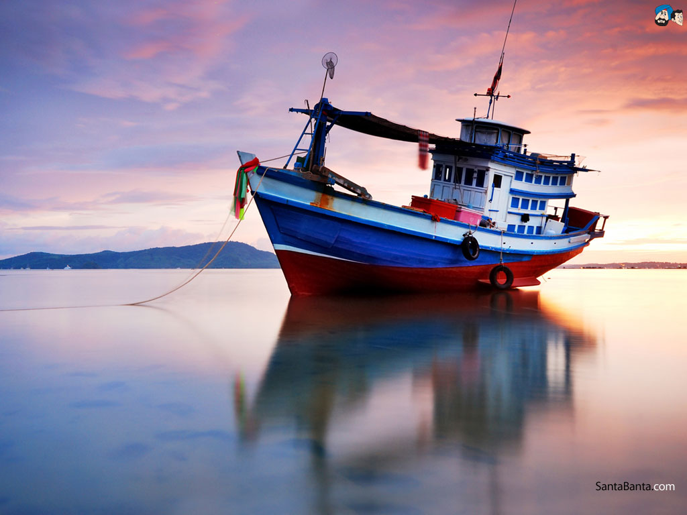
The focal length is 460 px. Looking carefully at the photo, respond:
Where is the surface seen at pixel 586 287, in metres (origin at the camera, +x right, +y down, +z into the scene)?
(21.82, 2.69, 41.38)

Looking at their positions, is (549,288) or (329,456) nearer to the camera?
(329,456)

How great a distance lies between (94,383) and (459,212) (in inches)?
562

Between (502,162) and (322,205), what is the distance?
30.6ft

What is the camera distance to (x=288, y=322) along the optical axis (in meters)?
12.5

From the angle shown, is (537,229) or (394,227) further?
(537,229)

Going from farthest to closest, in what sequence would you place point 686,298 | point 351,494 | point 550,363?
1. point 686,298
2. point 550,363
3. point 351,494

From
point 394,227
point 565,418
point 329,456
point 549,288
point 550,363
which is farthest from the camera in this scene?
point 549,288

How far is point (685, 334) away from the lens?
467 inches

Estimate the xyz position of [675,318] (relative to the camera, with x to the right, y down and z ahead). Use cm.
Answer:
(1152, 211, 1598)

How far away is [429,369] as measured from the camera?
7.15m

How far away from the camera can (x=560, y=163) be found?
2175 cm

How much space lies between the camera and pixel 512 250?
20109 mm

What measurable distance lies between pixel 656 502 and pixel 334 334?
7243mm

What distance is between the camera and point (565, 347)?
30.9 ft

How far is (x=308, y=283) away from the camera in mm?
16656

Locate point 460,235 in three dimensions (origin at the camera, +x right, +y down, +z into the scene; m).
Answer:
(4.46, -0.83, 17.53)

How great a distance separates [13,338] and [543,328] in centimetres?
1277

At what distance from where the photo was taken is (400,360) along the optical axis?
305 inches

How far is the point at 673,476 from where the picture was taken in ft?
11.4

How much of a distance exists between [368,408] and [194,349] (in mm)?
4890

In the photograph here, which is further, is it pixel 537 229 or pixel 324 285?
pixel 537 229

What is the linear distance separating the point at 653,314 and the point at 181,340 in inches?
668
